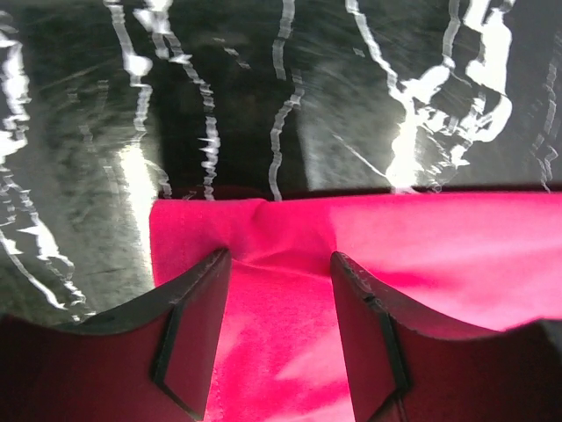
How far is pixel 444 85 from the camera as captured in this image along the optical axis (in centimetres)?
14.2

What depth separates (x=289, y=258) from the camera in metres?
0.149

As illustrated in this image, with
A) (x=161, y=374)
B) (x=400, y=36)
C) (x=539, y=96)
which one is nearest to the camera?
(x=161, y=374)

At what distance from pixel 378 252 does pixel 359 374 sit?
0.226ft

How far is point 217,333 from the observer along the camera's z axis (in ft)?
0.430

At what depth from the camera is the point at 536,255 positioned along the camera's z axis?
0.564 ft

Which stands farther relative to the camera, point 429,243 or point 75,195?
point 429,243

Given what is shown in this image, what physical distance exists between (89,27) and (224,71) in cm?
4.6

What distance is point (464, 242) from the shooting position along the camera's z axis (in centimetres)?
16.0

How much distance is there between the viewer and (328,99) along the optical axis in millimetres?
135

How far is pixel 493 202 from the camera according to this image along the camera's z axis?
161 mm

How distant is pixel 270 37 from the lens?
0.404 ft

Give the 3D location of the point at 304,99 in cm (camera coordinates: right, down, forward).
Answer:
(0.9, -4.5, 13.4)

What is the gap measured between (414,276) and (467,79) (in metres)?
0.091

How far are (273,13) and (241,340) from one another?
14.0cm

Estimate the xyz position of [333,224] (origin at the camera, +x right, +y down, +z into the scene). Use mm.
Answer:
(22, 4, 148)

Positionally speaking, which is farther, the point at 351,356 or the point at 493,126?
the point at 493,126
